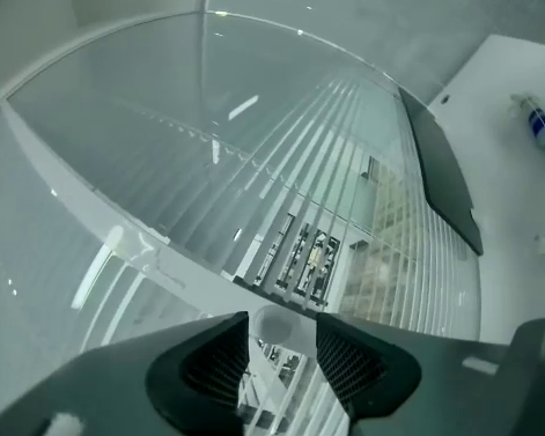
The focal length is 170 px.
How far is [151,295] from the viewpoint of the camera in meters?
0.143

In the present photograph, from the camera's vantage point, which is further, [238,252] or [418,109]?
[418,109]

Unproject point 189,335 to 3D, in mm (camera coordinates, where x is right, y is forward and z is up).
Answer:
(-35, 60, -48)

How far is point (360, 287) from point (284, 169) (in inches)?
7.64

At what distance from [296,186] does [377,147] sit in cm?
26.1

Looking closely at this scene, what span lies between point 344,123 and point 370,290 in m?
0.362

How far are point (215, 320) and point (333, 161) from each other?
11.49 inches

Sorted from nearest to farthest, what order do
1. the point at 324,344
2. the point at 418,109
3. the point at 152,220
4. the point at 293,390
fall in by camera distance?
the point at 324,344, the point at 293,390, the point at 152,220, the point at 418,109

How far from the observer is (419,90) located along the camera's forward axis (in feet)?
2.201

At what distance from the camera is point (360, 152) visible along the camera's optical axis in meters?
0.323

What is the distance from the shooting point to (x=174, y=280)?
5.41 inches

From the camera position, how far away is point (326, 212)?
23.6 cm

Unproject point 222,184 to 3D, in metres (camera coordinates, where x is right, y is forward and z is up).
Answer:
(-0.064, 0.222, 0.044)

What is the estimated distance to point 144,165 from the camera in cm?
21.1

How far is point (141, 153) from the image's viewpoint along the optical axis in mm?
219

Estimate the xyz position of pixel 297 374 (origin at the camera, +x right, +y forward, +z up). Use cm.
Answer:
(2.3, 13.4, -15.4)

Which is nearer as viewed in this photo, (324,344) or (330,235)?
(324,344)

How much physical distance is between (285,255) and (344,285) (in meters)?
0.082

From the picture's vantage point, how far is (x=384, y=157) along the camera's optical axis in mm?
337

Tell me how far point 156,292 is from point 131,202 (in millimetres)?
115

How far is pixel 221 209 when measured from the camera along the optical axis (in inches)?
8.08

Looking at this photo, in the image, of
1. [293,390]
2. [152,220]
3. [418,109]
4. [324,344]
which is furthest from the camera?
[418,109]

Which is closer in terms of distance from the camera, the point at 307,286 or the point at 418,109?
the point at 307,286
